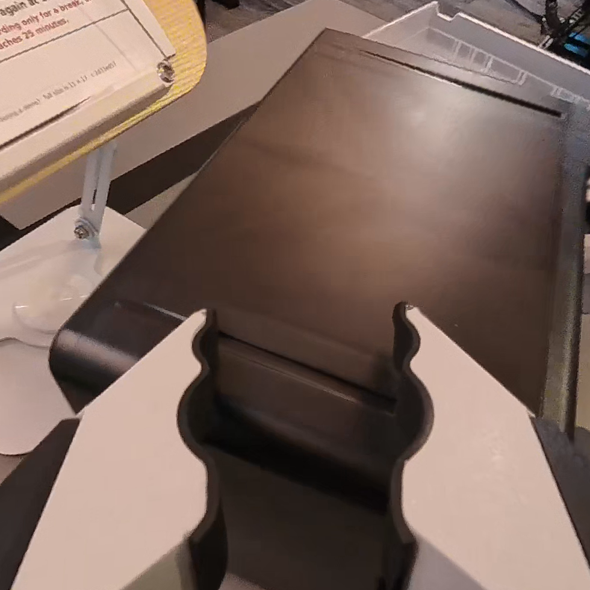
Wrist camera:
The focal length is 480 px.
Measured from the camera, the black cabinet at pixel (386, 209) is 20.5 cm away.
The spot at pixel (542, 273) is at a depth of 18.9 cm.
The spot at pixel (187, 538) is at a depth of 6.5 cm.
The segment joining the spot at pixel (584, 152) and the black cabinet at pixel (386, 209) has a length of 12.4 cm.
Of the two, the spot at pixel (301, 365) and the spot at pixel (557, 112), the one nearest the camera is the spot at pixel (301, 365).
Looking through the camera, the spot at pixel (255, 153) is about 22.2 cm away.
